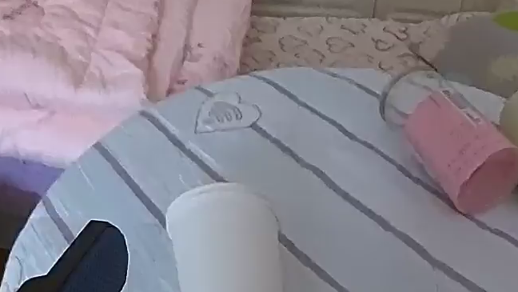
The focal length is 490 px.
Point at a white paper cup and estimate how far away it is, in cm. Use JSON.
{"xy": [225, 233], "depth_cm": 26.3}
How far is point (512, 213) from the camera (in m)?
0.375
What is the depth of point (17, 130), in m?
0.777
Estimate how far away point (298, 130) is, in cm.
44.6
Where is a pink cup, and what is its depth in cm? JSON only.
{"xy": [468, 157], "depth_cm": 35.2}
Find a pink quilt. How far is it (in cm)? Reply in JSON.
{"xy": [51, 38], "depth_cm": 87.4}
